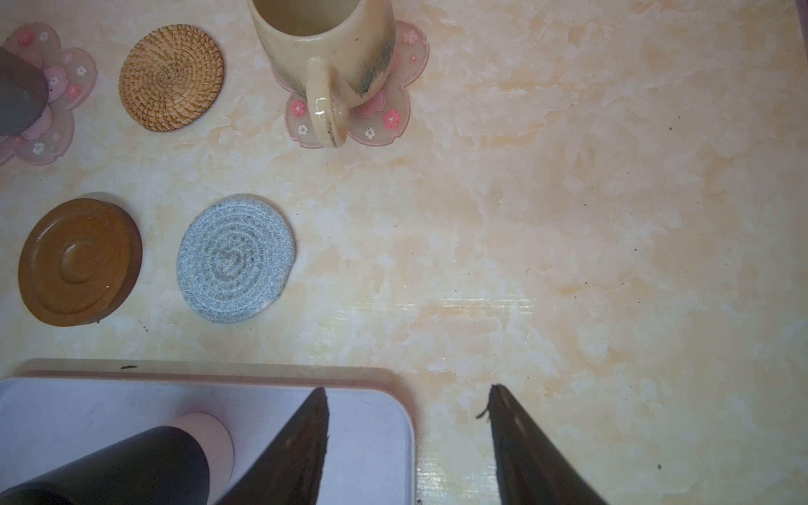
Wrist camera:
- What planar move lines the claw up with the beige cup, no forward motion?
[1] right: 1.9 in / up: 4.5 in
[2] left: 1.9 in / up: 4.5 in
[3] left: 1.9 in / down: 4.5 in
[4] right: 1.9 in / down: 4.5 in
- [2]
- Hey, is the rattan coaster located at (172,72) within 7 in of your fingertips right now?
[1] Yes
[2] No
- [2]
- How far the fingers are from the grey crocheted coaster located at (237,248)?
[1] 18.0 in
[2] 12.6 in
[3] 25.6 in
[4] 8.8 in
- [4]
- Lateral offset, tool tip to the brown disc located at (82,249)?
[1] left: 11.8 in
[2] right: 11.8 in
- [1]
- What forward distance along the gripper's axis separates the fingertips from the brown disc located at (82,249)?
[1] 3.9 in
[2] 6.9 in
- [2]
